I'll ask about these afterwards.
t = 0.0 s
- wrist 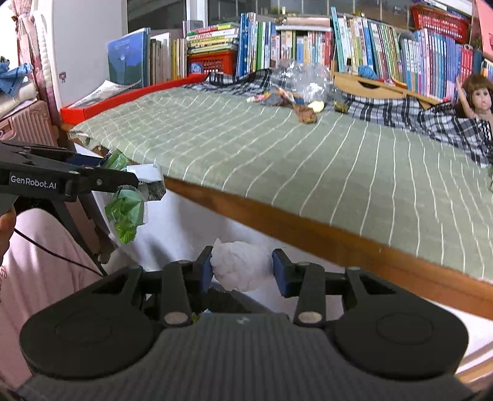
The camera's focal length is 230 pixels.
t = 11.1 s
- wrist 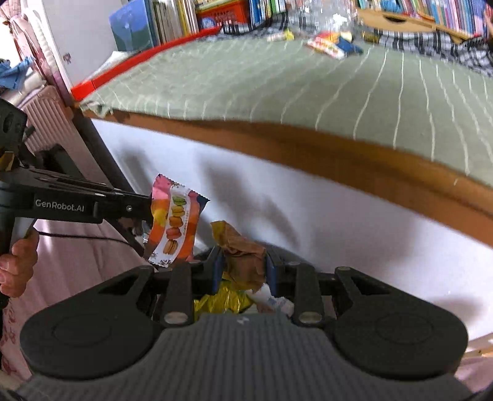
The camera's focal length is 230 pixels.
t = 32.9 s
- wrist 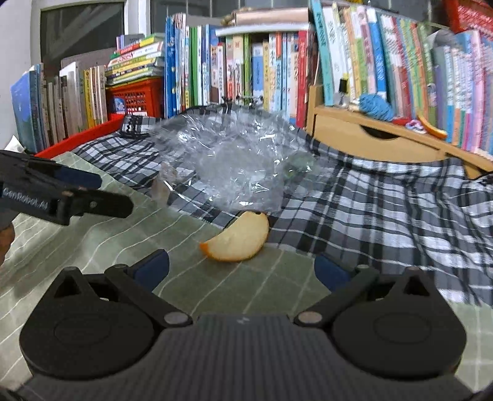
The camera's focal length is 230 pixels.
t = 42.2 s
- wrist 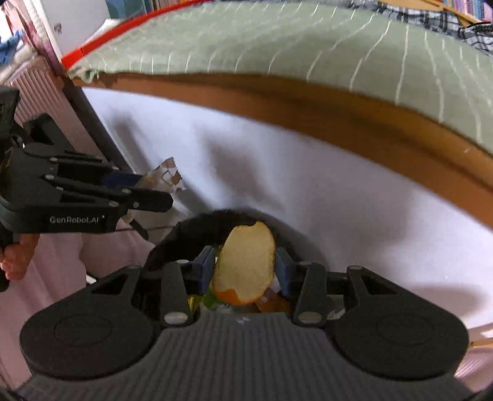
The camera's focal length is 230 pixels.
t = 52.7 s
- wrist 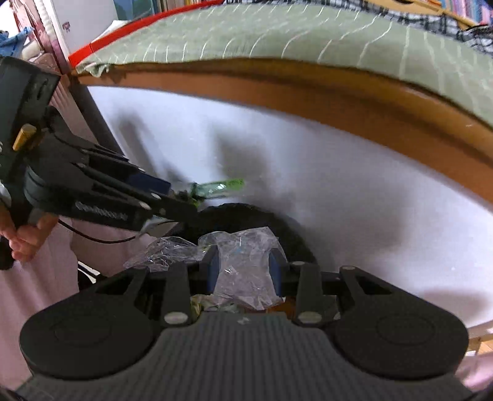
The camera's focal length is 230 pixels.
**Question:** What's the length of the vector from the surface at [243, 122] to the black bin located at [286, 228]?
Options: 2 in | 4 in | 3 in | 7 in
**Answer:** 7 in

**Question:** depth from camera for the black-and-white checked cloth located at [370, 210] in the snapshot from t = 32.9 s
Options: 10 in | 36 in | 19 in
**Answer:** 10 in

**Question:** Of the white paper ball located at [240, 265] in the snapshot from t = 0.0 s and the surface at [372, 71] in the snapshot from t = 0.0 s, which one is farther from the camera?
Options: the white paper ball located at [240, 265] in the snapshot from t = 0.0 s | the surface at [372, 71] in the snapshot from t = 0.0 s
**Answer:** the surface at [372, 71] in the snapshot from t = 0.0 s

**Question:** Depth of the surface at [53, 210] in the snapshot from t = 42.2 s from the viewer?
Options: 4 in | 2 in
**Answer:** 4 in

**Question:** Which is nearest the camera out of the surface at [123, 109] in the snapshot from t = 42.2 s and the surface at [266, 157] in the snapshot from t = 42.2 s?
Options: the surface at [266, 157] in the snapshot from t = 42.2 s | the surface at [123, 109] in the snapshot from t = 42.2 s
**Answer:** the surface at [266, 157] in the snapshot from t = 42.2 s

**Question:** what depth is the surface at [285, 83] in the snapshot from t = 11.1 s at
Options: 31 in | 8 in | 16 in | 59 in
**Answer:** 8 in

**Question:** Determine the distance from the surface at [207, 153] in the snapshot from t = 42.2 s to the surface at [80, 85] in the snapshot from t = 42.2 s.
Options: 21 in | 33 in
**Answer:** 21 in

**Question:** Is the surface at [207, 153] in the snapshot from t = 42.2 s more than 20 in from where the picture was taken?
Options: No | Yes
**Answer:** No

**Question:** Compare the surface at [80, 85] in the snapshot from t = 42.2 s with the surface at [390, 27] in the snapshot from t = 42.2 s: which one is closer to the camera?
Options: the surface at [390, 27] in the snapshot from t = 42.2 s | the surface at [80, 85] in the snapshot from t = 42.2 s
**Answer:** the surface at [390, 27] in the snapshot from t = 42.2 s

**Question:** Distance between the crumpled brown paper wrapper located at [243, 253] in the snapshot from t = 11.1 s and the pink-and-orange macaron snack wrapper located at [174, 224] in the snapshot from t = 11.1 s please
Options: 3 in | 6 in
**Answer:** 3 in

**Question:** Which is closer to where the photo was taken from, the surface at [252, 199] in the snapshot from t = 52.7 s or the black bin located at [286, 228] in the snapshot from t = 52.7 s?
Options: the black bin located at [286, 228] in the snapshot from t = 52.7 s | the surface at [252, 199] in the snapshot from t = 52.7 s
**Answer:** the black bin located at [286, 228] in the snapshot from t = 52.7 s

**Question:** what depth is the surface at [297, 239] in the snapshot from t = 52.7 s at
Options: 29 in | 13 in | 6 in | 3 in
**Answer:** 13 in

